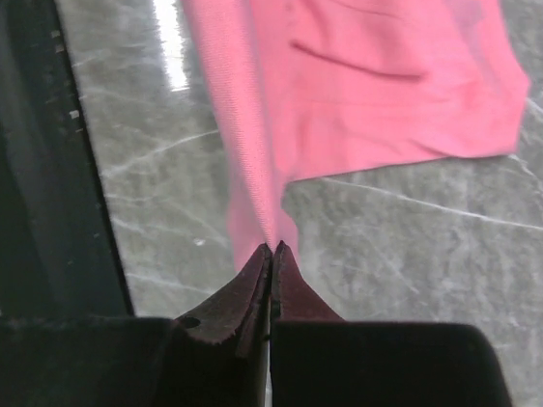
### Depth reading at pixel (136, 160) (centimetres)? Round it. Answer in JSON.
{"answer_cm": 33}

### By what amount is pixel (117, 173) deeper than pixel (259, 253) (centimetres)? Round it. Answer in JSON.
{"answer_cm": 20}

### Give the depth of pixel (213, 257) relative to the camera. (in centimetres) Round it. Answer in JSON.
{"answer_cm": 35}

### Camera-to-pixel (529, 301) range (centimetres)? Round it. Answer in JSON.
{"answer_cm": 35}

